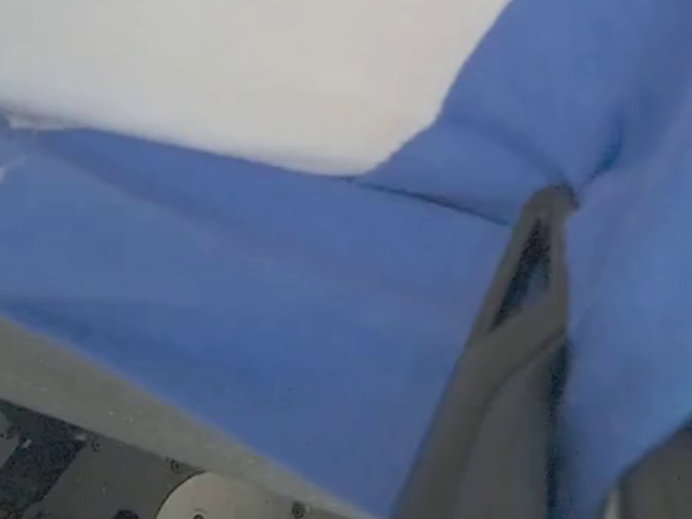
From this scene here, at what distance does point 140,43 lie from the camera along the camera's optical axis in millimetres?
174

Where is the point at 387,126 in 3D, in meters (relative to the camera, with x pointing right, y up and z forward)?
(0.008, 0.024, 0.146)

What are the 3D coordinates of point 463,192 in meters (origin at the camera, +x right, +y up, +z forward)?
(0.020, 0.011, 0.135)

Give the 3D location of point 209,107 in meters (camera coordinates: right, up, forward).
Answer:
(-0.026, 0.031, 0.165)

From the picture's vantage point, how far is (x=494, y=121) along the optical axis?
0.419ft

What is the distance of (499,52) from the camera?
12.7cm

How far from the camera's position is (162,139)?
0.571 feet

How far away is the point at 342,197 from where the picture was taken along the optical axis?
148mm

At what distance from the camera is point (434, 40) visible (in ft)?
0.461

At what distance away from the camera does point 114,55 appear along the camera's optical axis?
0.582ft

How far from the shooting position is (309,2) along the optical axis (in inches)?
6.08

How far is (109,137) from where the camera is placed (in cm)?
18.1
